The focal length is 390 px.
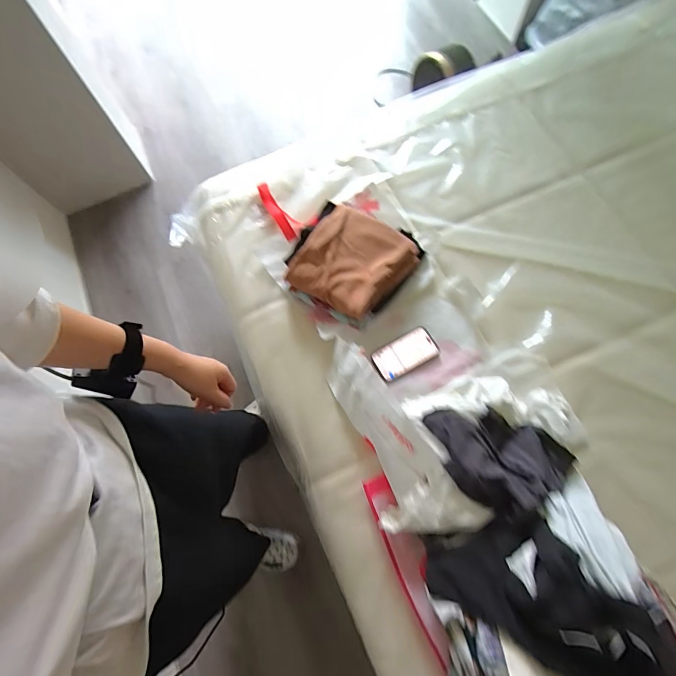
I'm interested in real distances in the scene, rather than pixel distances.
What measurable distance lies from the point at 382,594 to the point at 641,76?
5.069 feet

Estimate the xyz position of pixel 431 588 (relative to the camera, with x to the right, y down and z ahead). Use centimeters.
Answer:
(16.4, 43.8, 67.8)

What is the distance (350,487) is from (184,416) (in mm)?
389

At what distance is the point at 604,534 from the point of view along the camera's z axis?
0.676 meters

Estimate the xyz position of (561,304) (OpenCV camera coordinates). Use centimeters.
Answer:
(54.2, -8.2, 94.1)

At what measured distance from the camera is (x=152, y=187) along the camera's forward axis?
1614 mm

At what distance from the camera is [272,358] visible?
3.064 feet

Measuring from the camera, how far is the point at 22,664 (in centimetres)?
22.5

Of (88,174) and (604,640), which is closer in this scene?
(604,640)

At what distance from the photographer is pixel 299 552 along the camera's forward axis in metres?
1.144

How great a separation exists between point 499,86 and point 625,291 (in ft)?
2.393

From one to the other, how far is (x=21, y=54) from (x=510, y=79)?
1.479 metres

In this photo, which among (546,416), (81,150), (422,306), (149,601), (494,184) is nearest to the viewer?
(149,601)

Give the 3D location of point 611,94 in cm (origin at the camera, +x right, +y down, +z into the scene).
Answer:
(82.0, -72.9, 116.2)

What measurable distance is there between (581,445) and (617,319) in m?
0.343

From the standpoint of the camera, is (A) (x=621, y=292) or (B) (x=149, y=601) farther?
(A) (x=621, y=292)

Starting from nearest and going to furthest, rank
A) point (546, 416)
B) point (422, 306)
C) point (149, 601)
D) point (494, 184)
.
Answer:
point (149, 601), point (546, 416), point (422, 306), point (494, 184)

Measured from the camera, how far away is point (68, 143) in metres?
1.415

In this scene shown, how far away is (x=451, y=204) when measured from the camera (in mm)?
1071

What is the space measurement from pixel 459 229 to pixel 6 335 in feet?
3.198

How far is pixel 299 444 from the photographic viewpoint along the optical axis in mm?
869

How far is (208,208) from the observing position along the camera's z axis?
1070mm

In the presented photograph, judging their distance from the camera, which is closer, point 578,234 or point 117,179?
point 578,234
